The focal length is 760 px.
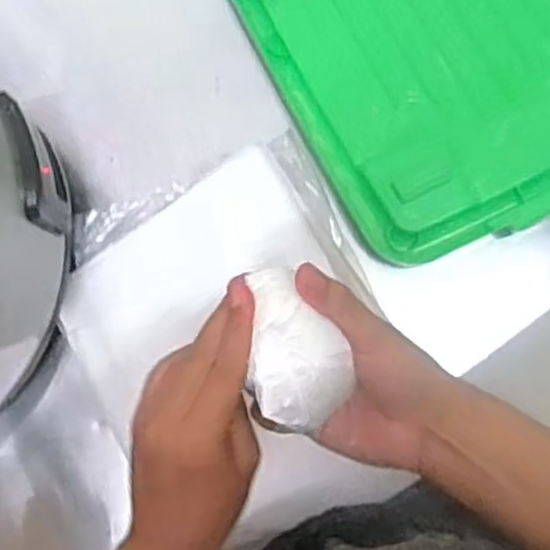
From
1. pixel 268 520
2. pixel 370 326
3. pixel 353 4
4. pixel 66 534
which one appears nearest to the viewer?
pixel 370 326

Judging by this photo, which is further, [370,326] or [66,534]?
[66,534]

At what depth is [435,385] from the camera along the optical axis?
46.0 cm

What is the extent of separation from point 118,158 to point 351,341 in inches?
15.25

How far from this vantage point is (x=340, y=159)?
0.712m

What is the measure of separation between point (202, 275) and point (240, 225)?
60 millimetres

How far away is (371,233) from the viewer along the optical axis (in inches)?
27.81

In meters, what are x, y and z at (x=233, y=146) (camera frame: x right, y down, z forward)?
(-0.040, -0.126, 0.728)

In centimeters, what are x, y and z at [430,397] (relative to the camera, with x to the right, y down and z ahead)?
(9.2, 6.9, 46.1)

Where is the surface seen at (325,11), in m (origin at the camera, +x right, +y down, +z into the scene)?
(0.052, -0.269, 0.740)

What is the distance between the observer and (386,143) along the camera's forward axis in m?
0.702

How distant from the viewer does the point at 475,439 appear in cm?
46.0

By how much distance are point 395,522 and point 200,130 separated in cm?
39.7

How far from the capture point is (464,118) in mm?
707

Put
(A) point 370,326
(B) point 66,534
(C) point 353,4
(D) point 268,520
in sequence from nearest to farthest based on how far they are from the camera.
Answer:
1. (A) point 370,326
2. (D) point 268,520
3. (C) point 353,4
4. (B) point 66,534

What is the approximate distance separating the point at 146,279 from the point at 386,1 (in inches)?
14.60

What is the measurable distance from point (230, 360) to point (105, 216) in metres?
0.336

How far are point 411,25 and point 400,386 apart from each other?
0.430 meters

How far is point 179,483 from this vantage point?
1.458 feet

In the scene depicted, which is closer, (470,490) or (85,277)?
(470,490)

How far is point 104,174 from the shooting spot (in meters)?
0.745

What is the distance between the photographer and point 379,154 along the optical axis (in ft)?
2.299
